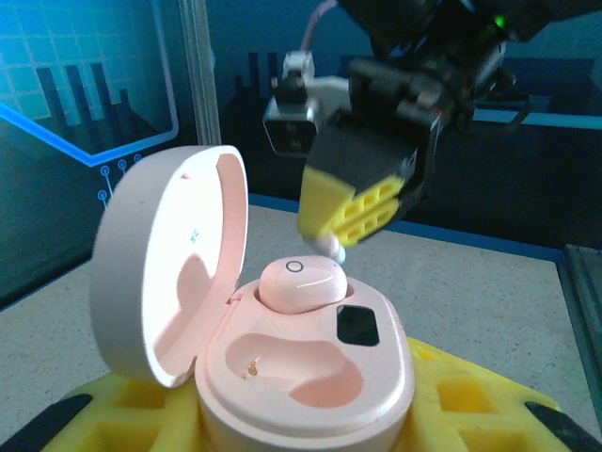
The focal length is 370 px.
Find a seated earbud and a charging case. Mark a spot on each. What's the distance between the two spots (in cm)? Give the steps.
Seated earbud: pixel (308, 282), depth ≈ 8.1 cm
Charging case: pixel (321, 379), depth ≈ 6.4 cm
Gap across the image ≈ 1.4 cm
Depth gap = 8.1 - 6.4 = 1.7 cm
Straight-line distance = √(gap across the image² + depth gap²) = √(1.4² + 1.7²) = 2.2 cm
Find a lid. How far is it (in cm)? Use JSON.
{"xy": [167, 256], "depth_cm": 7.2}
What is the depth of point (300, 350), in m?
0.068
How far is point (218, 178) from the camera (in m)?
0.088
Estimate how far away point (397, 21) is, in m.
0.242
